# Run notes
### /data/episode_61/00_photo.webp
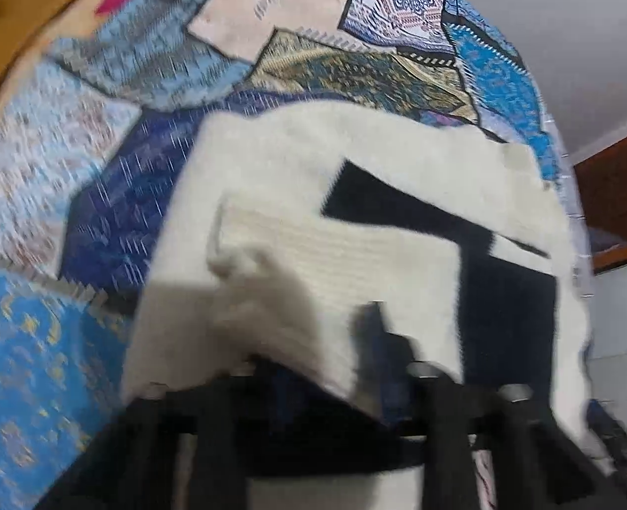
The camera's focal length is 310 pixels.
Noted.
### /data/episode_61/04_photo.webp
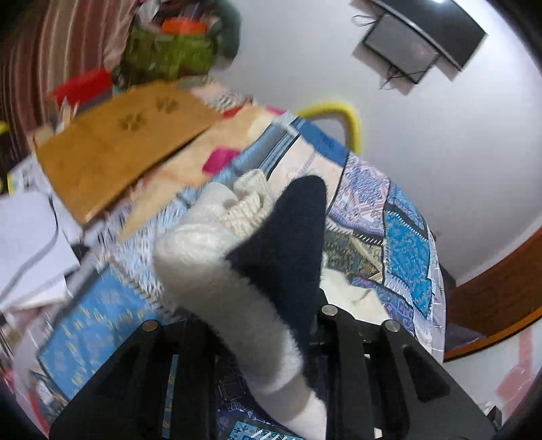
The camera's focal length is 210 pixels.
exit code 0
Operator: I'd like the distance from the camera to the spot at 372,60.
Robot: About 87.3cm
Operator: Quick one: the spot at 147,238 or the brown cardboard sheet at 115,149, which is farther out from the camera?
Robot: The brown cardboard sheet at 115,149
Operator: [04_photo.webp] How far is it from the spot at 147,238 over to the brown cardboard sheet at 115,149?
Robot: About 29.2cm
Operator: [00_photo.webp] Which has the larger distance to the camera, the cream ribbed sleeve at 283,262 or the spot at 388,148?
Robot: The spot at 388,148
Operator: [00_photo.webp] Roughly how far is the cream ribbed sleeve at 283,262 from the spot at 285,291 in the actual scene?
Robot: About 1.4cm
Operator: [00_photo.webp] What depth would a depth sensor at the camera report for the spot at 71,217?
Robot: About 13.6cm
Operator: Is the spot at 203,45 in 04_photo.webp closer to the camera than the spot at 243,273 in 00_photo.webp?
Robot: No
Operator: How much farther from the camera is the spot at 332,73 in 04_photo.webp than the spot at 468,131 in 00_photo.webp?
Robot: 83.0cm
